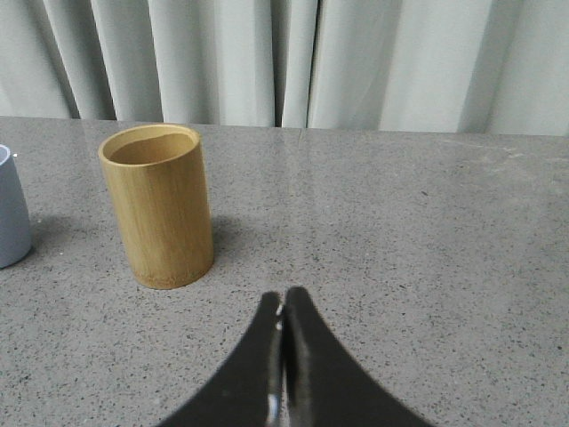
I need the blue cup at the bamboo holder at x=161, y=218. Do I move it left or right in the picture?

Right.

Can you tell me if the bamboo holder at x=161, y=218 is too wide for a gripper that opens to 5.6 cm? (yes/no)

Yes.

